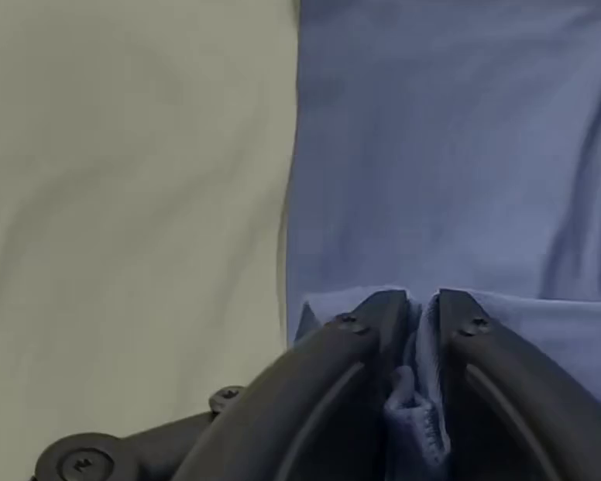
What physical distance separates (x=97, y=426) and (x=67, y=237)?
0.382 ft

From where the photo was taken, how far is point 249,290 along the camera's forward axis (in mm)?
240

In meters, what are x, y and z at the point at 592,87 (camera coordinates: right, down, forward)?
(0.230, -0.112, 0.279)

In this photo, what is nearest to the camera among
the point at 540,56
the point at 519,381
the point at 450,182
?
the point at 519,381

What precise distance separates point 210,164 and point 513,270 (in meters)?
0.195

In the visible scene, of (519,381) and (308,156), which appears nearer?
(519,381)

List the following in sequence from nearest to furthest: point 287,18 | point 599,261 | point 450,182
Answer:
1. point 599,261
2. point 450,182
3. point 287,18

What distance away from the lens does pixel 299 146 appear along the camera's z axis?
284 mm

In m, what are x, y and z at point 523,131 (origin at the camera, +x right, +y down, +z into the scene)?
(0.154, -0.071, 0.270)

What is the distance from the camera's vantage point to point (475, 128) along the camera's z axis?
27.6 cm

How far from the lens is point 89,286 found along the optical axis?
249mm

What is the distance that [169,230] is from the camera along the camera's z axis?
26.3cm

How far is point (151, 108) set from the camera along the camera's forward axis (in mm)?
317

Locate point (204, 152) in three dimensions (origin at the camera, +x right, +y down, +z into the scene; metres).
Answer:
(-0.066, -0.055, 0.291)

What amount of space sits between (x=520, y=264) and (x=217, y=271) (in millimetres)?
165

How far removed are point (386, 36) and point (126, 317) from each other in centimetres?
28.9

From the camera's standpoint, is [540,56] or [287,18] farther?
[287,18]

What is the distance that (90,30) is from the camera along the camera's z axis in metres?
0.383

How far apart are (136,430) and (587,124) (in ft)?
1.121

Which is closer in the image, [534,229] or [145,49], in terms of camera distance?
[534,229]

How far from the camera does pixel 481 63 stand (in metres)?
0.308

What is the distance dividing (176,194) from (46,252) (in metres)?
0.096

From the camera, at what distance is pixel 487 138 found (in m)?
0.271
